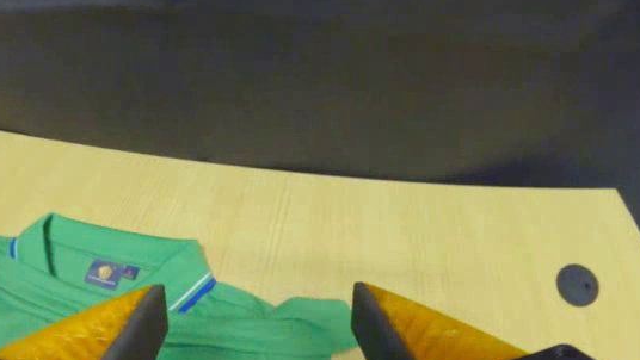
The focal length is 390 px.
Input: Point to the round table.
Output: not visible
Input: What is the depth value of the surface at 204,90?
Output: 0.308 m
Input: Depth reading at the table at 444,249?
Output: 0.320 m
